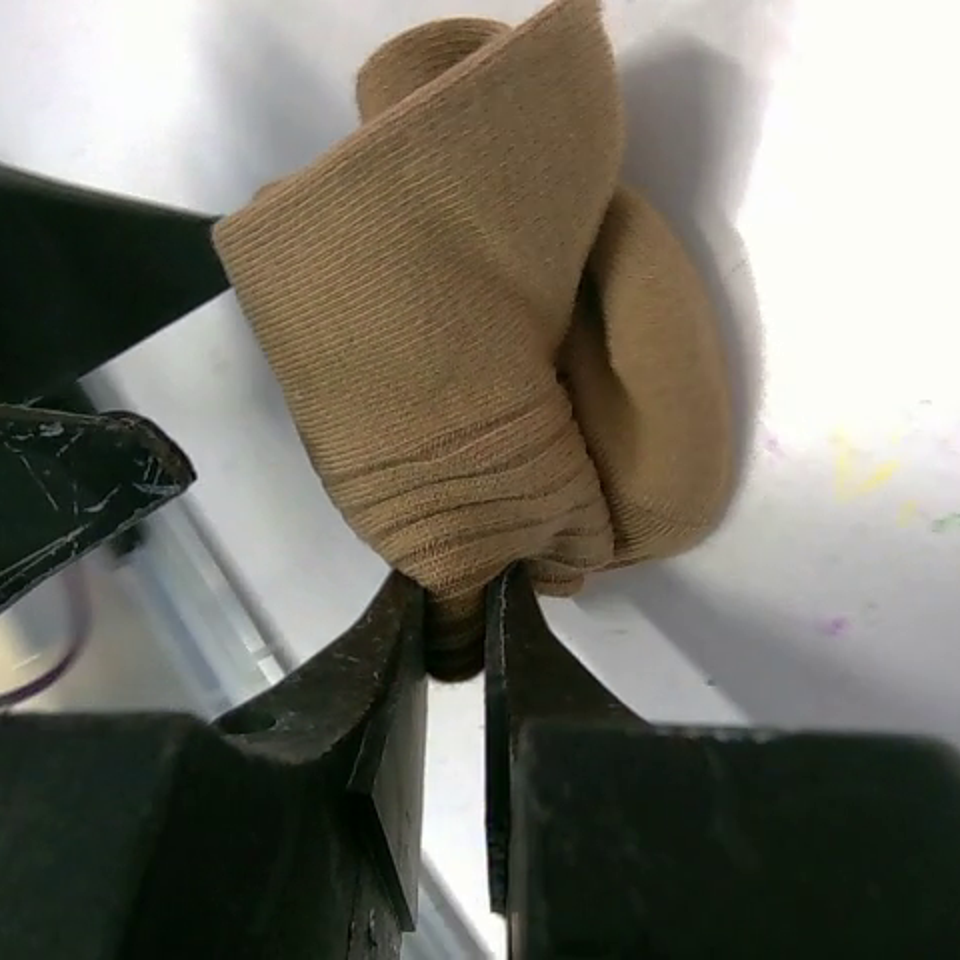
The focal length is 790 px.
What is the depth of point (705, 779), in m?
0.032
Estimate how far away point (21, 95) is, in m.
0.324
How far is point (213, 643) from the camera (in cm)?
34.2
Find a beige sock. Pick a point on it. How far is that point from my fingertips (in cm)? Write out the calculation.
Where the fingertips would meet: at (464, 573), depth ≈ 14.9 cm
Beige sock: at (483, 321), depth ≈ 11.3 cm
Ahead = object depth - fingertip depth = 11.3 - 14.9 = -3.6 cm
Right of the fingertips ≈ 0.4 cm
Down from the fingertips ≈ -4.1 cm
Total distance = √(ahead² + right² + down²) = √((-3.6)² + 0.4² + (-4.1)²) = 5.5 cm
